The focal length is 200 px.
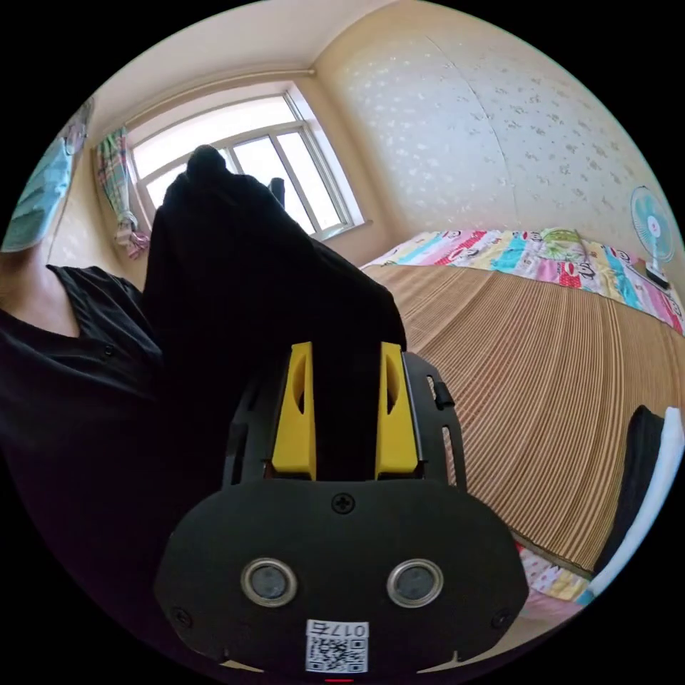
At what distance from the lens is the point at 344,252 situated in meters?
1.81

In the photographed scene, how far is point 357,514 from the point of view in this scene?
42 millimetres

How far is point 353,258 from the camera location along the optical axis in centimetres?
184.3

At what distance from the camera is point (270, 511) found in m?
0.04

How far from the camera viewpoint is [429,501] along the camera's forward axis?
0.142 ft

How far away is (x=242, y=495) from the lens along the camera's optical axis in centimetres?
4.4

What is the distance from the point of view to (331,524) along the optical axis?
0.131 ft

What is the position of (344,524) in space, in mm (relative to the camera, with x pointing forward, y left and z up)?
(40, 0, -44)

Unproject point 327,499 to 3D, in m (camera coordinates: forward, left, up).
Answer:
(0.045, 0.005, -0.040)

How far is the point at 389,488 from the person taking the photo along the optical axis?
4.8 centimetres

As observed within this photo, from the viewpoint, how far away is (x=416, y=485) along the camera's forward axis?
0.05 m
